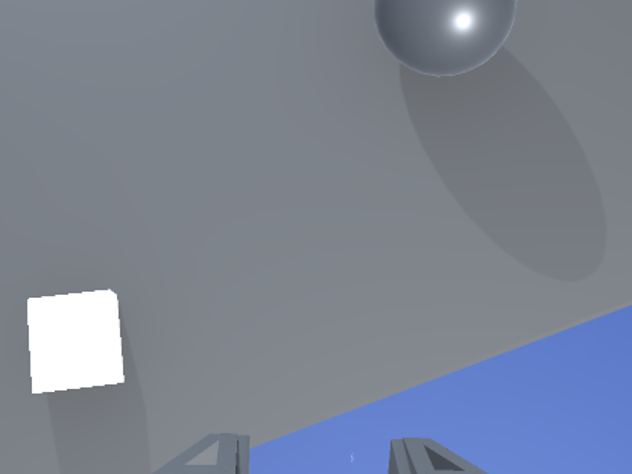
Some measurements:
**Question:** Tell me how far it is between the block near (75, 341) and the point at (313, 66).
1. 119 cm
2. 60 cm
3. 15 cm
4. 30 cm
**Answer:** 3

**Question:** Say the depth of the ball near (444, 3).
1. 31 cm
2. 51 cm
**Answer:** 1

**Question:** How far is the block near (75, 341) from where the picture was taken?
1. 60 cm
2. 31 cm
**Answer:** 2

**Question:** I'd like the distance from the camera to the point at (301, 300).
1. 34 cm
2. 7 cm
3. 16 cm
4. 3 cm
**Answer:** 1

